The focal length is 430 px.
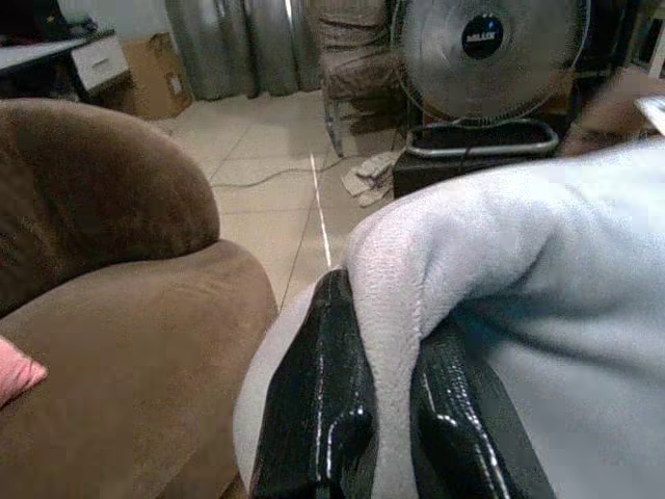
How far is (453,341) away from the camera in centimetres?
6.8

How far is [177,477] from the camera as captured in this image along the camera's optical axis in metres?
0.513

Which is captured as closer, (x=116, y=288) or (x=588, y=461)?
(x=588, y=461)

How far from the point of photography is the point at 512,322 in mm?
89

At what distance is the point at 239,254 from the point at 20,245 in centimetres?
40.5

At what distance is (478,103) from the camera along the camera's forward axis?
3.551ft

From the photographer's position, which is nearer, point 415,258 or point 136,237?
point 415,258

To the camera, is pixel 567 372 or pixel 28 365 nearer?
pixel 567 372

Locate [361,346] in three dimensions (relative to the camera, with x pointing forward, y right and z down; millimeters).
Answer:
(65, 4, 15)

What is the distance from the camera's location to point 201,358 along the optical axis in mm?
627

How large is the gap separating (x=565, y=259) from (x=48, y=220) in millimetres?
941

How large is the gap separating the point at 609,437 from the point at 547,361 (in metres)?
0.020

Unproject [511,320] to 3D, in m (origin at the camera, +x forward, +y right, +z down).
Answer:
(0.089, 0.037, 0.015)

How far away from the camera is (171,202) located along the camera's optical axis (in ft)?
2.646

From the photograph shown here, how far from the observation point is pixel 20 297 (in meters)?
0.817

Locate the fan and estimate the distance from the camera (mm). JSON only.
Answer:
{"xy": [488, 43], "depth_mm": 976}

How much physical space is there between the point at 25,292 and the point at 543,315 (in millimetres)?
981

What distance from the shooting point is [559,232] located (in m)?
0.083
